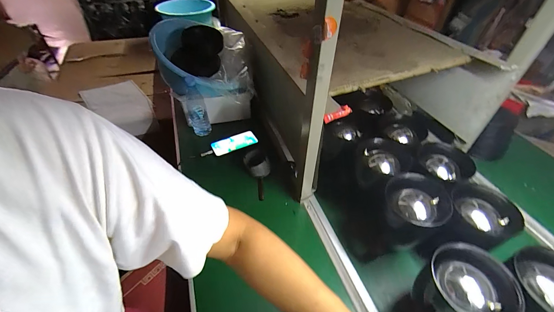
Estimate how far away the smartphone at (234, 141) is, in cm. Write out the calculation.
Edge pixels: (212, 150), (254, 135)
True span parallel to the image plane ≈ 16.1 cm
Apparent span = √((254 - 212)² + (150 - 135)²) = 45 px
Focal length ≈ 260 px
Distance from the camera = focal length · true span / apparent span = 260 · 16.1 / 45 = 93.0 cm
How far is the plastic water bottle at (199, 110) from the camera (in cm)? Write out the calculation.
Edge pixels: (186, 77), (203, 136)
True span parallel to the image plane ≈ 22.0 cm
Apparent span = √((203 - 186)² + (136 - 77)²) = 61 px
Distance from the camera = focal length · true span / apparent span = 260 · 22.0 / 61 = 93.8 cm
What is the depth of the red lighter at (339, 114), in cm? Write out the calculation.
Edge pixels: (323, 120), (351, 109)
True span parallel to the image plane ≈ 6.6 cm
Apparent span = √((351 - 323)² + (120 - 109)²) = 30 px
Distance from the camera = focal length · true span / apparent span = 260 · 6.6 / 30 = 57.2 cm
